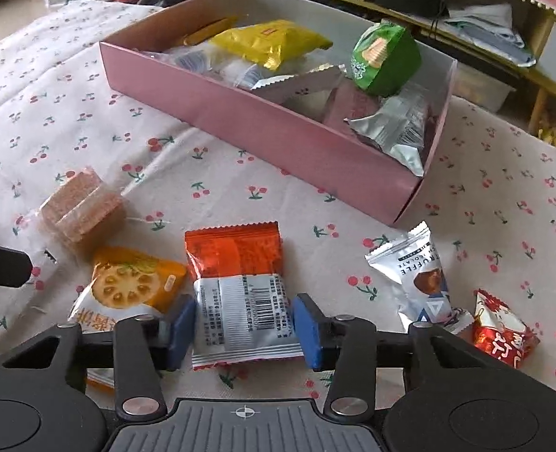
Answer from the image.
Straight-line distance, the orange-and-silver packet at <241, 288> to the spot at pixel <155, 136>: 129 mm.
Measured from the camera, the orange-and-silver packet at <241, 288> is 159 mm away.
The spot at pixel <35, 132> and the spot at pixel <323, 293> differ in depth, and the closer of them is the spot at pixel <323, 293>.
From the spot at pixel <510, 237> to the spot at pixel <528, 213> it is 43 mm.
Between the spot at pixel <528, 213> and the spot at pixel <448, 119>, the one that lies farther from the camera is the spot at pixel <448, 119>.
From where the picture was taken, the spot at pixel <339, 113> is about 224 mm away.
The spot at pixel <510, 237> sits 215 mm from the camera.
